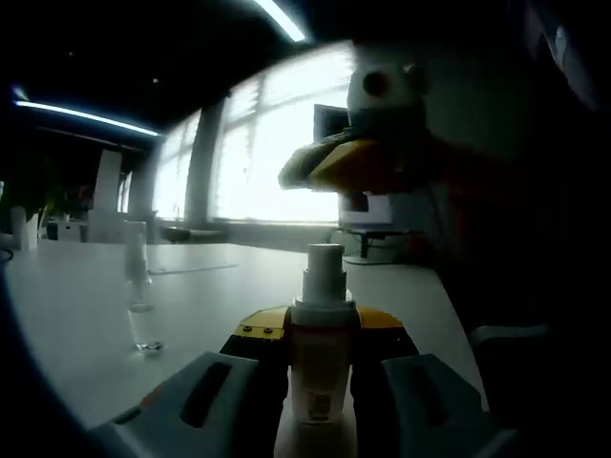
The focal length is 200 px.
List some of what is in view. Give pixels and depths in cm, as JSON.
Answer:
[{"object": "white table", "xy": [220, 286], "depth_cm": 35.0}]

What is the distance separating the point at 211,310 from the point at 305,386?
0.214 m

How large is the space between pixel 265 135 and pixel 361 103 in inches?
74.10

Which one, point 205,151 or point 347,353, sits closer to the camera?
point 347,353

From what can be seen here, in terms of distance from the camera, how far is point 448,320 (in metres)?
0.186

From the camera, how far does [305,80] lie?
1.631 metres

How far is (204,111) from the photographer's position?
2397 millimetres

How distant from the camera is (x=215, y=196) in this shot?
2.120 m

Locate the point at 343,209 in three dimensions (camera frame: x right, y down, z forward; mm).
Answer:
(159, -74, 1016)

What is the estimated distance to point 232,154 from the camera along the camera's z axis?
202.7 cm

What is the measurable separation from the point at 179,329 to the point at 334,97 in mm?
1821

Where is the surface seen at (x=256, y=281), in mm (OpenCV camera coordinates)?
(-120, 125, 406)

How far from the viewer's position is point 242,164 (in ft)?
6.350

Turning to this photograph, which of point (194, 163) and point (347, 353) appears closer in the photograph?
point (347, 353)

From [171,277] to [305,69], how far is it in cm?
217.0

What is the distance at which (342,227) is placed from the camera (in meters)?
1.002

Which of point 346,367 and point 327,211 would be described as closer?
point 346,367

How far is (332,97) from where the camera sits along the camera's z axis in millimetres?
1487
